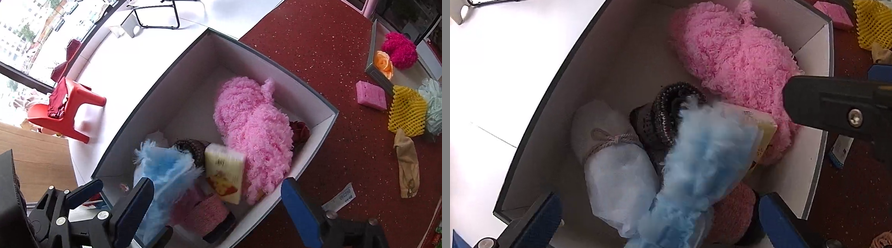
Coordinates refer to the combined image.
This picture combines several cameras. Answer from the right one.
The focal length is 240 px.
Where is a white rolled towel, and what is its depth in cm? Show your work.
Position in the image: (614, 166)
Edges: (585, 183), (646, 151)
Size in the image = √((646 - 585)² + (183 - 151)²) = 69 px
Physical size ≈ 5.0 cm
Depth = focal length · physical size / size in the image = 240 · 5.0 / 69 = 17.4 cm
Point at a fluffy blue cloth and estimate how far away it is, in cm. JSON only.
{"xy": [696, 181], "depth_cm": 13.3}
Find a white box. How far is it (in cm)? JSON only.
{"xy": [599, 54], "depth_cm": 19.9}
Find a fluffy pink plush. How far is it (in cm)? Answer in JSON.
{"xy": [735, 54], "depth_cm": 19.5}
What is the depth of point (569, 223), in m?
0.20
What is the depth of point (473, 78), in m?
0.81
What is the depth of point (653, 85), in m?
0.25
